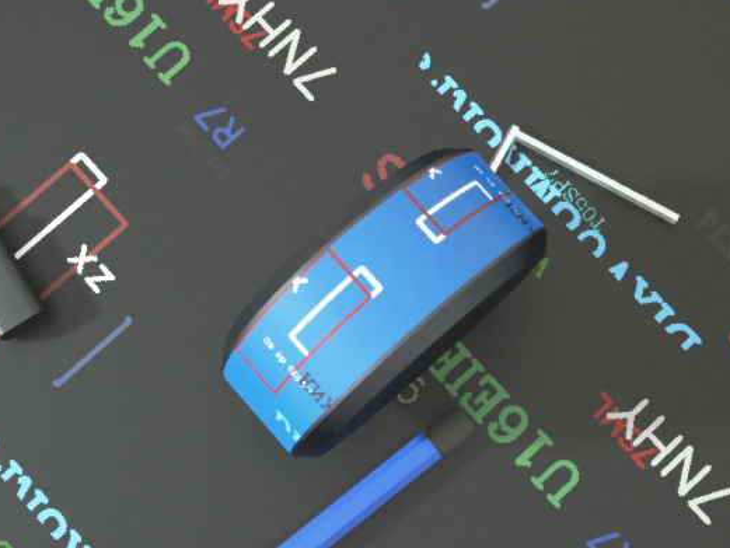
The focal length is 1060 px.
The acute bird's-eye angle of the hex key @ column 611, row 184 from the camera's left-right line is 29 deg.
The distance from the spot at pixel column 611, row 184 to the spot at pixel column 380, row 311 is 117 millimeters.
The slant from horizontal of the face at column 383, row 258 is 4 deg.
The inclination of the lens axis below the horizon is 80 deg.
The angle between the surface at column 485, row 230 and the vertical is 53 deg.
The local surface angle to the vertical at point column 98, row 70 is 90 deg.
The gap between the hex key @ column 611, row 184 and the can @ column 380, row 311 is 20 millimeters.
